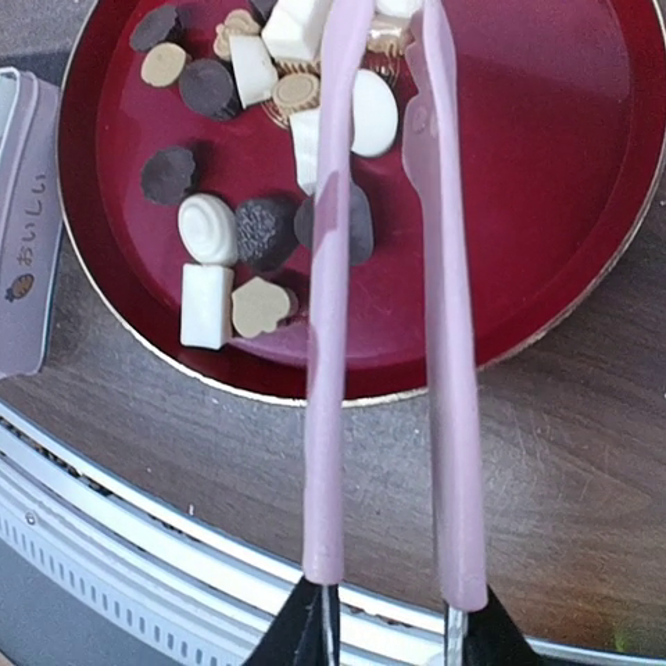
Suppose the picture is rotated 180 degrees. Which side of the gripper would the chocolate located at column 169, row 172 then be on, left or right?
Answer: Right.
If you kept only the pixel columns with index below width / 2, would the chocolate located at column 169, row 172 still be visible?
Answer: Yes.
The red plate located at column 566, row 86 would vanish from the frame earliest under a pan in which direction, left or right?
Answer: Left.
